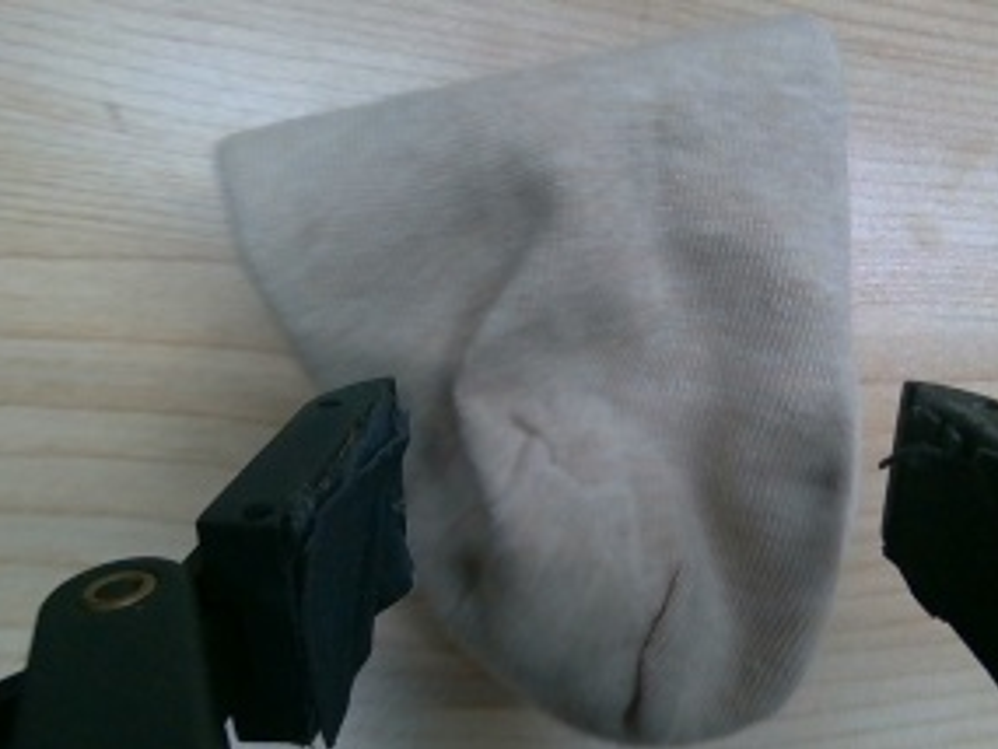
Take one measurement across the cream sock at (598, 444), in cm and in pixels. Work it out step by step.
Actual size ≈ 10.6 cm
Edges: (519, 72), (662, 742)
Apparent size = √((662 − 519)² + (742 − 72)²) = 685 px
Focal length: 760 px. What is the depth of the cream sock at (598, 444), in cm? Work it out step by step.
Distance = focal length × actual size / apparent size = 760 × 10.6 / 685 = 11.8 cm
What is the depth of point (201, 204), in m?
0.118
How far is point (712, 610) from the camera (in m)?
0.115
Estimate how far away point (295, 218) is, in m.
0.099
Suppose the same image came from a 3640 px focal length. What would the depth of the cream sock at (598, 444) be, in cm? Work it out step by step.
Distance = focal length × actual size / apparent size = 3640 × 10.6 / 685 = 56.3 cm
